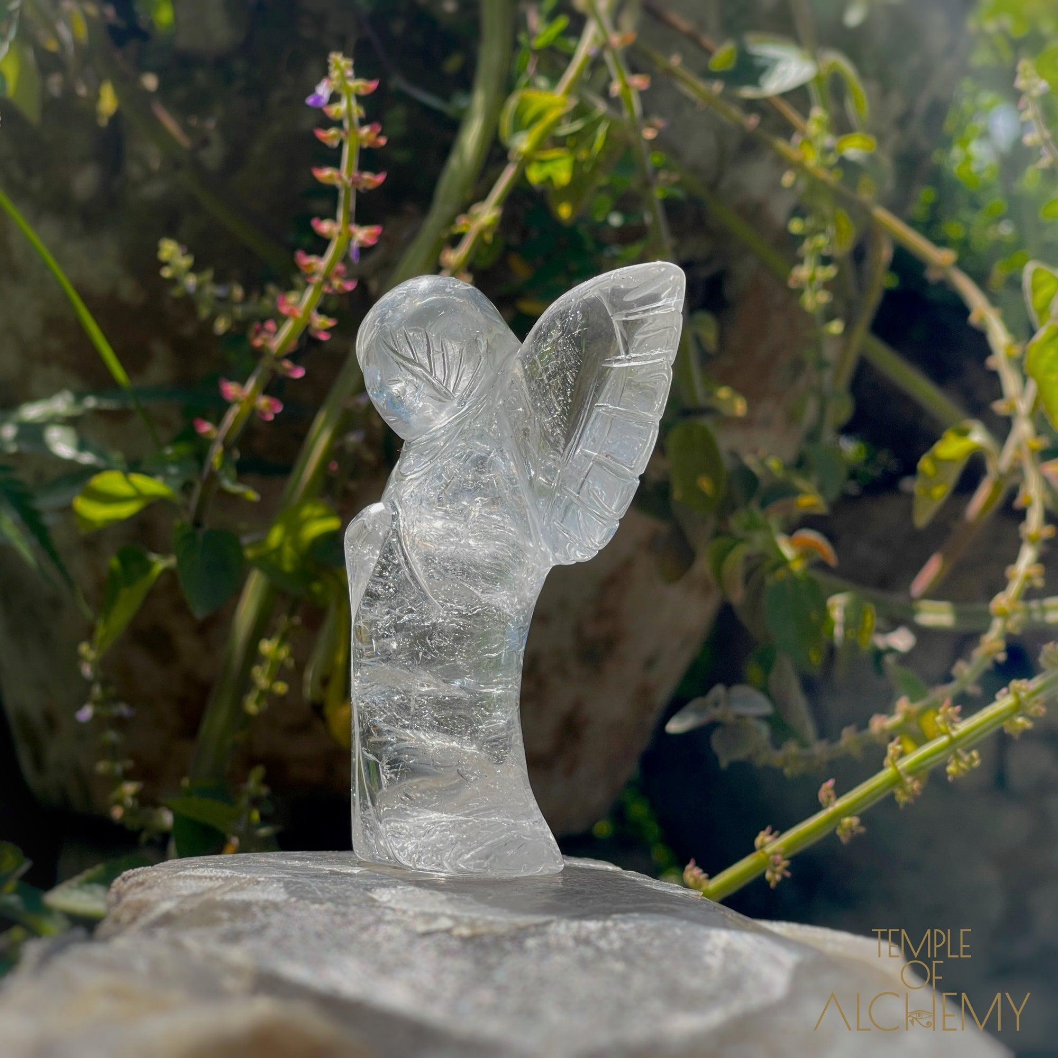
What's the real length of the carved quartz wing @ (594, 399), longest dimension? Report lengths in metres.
roughly 0.043 metres

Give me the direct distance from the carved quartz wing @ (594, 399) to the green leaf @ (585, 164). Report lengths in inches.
roughly 3.0 inches

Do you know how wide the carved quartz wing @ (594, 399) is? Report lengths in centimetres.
roughly 2.3 centimetres

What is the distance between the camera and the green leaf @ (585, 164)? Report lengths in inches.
roughly 11.0 inches

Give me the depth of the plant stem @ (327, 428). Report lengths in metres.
roughly 0.279 metres

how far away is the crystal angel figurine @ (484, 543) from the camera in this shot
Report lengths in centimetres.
roughly 22.2 centimetres

